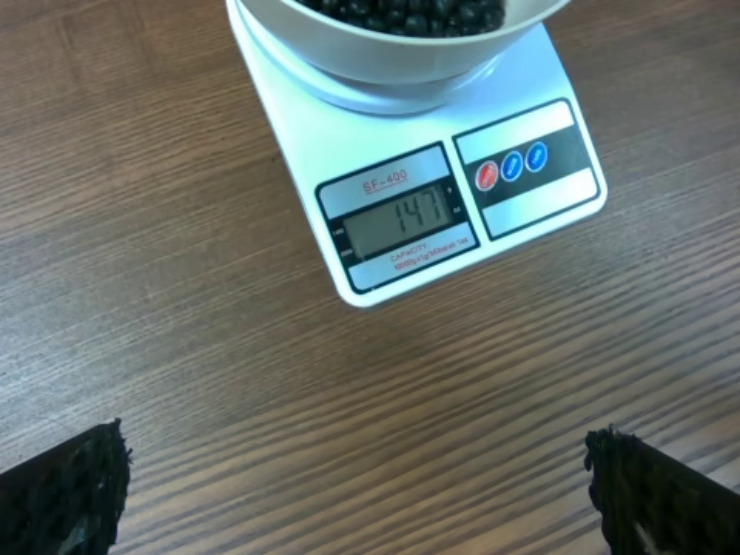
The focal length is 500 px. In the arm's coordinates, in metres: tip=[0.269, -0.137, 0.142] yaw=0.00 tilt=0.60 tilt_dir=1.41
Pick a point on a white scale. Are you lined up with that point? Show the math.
White scale: pixel (524, 208)
Where the gripper would land if it went straight down: (334, 388)
Offset right in the image ≈ 0.094 m
Offset up in the image ≈ 0.090 m
Image right, in the arm's axes = (cos(yaw), sin(yaw)) = (cos(0.00), sin(0.00)) = (1.000, 0.000)
Image up, in the arm's axes = (-sin(yaw), cos(yaw)) = (0.000, 1.000)
Move = offset right * image right + offset up * image up = 0.094 * (1.000, 0.000) + 0.090 * (0.000, 1.000) = (0.094, 0.090) m
Target = tip + move = (0.269, -0.137) + (0.094, 0.090) = (0.363, -0.047) m
Distance to move = sqrt(0.094^2 + 0.090^2) = 0.130 m
Lined up (within 0.02 m)? 0.130 >= 0.02, so no
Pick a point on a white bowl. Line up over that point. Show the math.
White bowl: pixel (386, 56)
Where the gripper would land if it went straight down: (334, 388)
Offset right in the image ≈ 0.012 m
Offset up in the image ≈ 0.119 m
Image right, in the arm's axes = (cos(yaw), sin(yaw)) = (cos(0.00), sin(0.00)) = (1.000, 0.000)
Image up, in the arm's axes = (-sin(yaw), cos(yaw)) = (0.000, 1.000)
Move = offset right * image right + offset up * image up = 0.012 * (1.000, 0.000) + 0.119 * (0.000, 1.000) = (0.012, 0.119) m
Target = tip + move = (0.269, -0.137) + (0.012, 0.119) = (0.281, -0.018) m
Distance to move = sqrt(0.012^2 + 0.119^2) = 0.120 m
Lined up before the move (within 0.02 m)? 0.120 >= 0.02, so no
